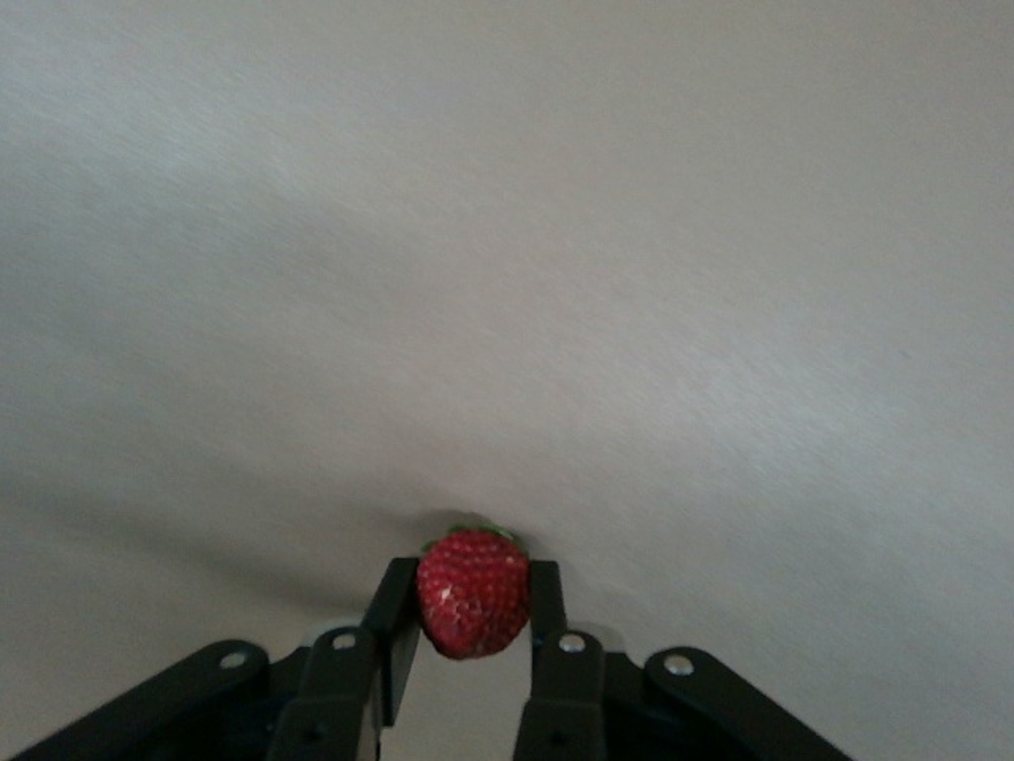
Can you estimate how wide the strawberry actually is (centimetres)?
2.7 centimetres
